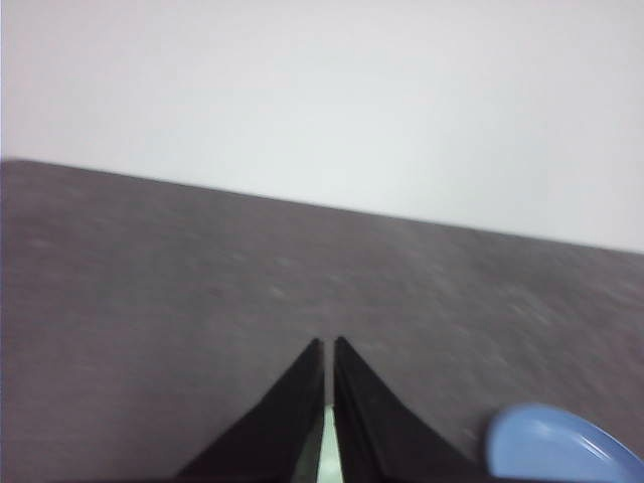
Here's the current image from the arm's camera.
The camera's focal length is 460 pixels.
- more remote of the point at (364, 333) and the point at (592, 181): The point at (592, 181).
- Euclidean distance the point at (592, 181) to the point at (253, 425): 1.014m.
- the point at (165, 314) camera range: 0.510m.
